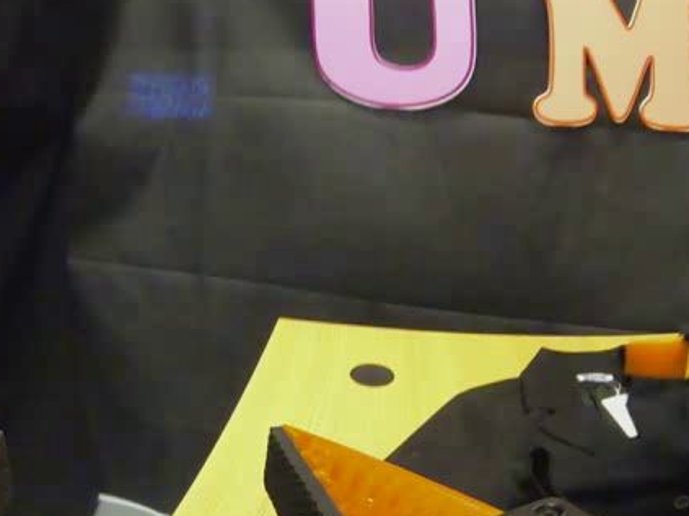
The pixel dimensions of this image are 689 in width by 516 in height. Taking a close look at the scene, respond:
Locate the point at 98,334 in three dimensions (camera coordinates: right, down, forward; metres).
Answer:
(-0.456, 0.178, 0.897)

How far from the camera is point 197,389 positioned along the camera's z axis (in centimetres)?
93.7

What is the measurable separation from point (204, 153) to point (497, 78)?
1.643 ft

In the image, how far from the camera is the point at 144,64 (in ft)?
2.484

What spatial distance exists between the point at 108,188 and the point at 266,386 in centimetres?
52.8

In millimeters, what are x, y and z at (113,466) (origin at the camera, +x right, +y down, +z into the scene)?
(-481, 574, 1036)

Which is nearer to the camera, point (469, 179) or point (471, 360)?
point (471, 360)

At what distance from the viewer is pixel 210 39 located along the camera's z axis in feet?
2.511

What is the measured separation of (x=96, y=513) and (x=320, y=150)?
104.7 centimetres

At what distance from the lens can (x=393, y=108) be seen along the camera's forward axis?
0.770 metres

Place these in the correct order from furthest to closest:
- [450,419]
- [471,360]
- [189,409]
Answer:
[189,409] > [471,360] > [450,419]

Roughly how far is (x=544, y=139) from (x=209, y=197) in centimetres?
56.4

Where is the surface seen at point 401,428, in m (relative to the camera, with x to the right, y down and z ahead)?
(0.067, 0.183, 0.477)

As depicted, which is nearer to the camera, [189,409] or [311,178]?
[311,178]

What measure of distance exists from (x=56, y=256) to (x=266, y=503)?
2.088ft

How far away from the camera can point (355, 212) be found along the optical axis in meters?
0.827

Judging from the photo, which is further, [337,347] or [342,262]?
[342,262]

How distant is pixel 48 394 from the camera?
774 millimetres

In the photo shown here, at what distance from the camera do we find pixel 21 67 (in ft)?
1.585

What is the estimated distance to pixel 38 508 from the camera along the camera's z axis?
0.751m

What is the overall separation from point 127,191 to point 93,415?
0.570 m

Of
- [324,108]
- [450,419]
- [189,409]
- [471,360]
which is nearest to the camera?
[450,419]

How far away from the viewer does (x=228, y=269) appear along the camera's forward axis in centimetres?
87.0
